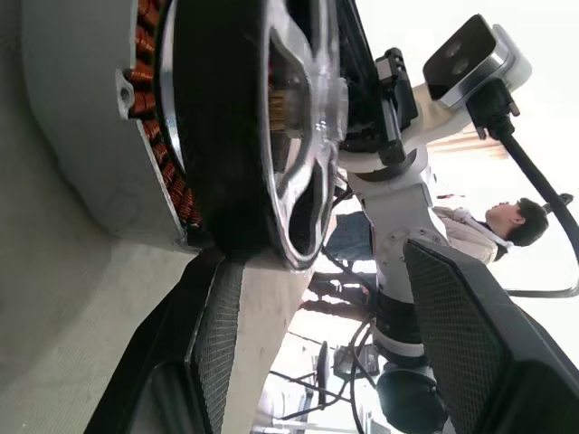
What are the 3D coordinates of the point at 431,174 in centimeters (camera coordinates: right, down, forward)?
(9.9, -3.3, 24.9)

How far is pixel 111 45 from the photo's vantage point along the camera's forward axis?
0.070 metres

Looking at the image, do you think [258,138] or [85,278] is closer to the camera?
[258,138]

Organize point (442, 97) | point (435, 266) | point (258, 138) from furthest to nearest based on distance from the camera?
point (442, 97) > point (435, 266) > point (258, 138)

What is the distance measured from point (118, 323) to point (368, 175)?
184 millimetres

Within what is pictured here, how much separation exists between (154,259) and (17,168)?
0.048 metres

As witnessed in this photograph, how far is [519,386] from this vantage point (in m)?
0.057

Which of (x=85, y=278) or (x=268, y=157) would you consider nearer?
(x=268, y=157)

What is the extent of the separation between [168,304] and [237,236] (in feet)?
0.065

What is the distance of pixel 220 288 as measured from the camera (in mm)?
78

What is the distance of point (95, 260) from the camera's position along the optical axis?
9.0 cm

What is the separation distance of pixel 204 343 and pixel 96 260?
0.043m

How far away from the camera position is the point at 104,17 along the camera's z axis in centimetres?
6.9

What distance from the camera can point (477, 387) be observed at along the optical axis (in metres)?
0.064

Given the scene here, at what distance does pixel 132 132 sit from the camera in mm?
76

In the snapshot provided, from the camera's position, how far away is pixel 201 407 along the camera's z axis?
2.52 inches

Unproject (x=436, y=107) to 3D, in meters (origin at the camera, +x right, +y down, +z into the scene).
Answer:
(0.077, -0.060, 0.186)

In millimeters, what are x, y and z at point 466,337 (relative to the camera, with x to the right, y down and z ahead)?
(34, 23, 68)

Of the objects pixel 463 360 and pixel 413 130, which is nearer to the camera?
pixel 463 360

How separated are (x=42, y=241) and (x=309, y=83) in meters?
0.069

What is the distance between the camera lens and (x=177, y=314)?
2.65 inches

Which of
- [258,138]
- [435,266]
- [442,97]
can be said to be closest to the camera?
[258,138]

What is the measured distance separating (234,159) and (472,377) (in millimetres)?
59
